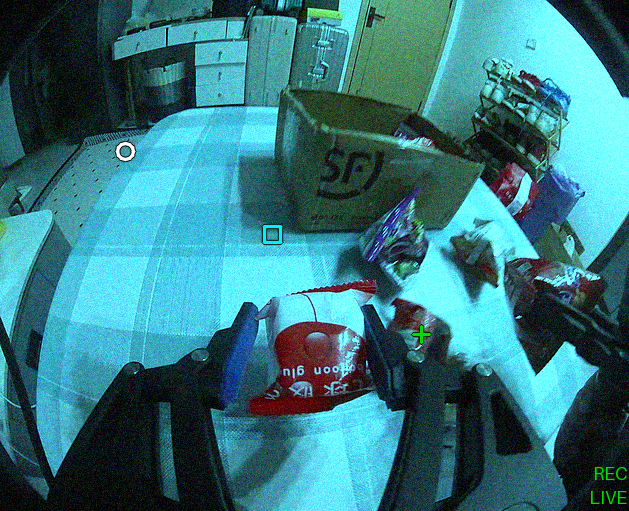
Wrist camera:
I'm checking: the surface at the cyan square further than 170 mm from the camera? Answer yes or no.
Yes
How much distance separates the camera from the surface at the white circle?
1264 mm
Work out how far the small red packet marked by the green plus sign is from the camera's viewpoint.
175 mm
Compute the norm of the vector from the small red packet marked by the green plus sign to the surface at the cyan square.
183 mm
